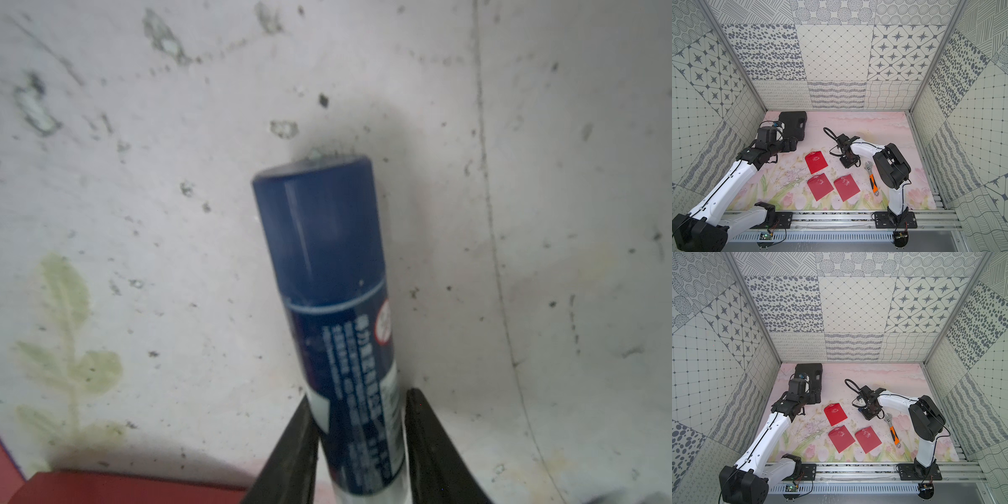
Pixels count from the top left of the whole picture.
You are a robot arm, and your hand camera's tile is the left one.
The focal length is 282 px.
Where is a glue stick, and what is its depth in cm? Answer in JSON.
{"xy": [330, 284], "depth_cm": 5.7}
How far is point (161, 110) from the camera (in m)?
0.069
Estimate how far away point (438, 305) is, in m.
0.085
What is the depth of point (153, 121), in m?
0.069
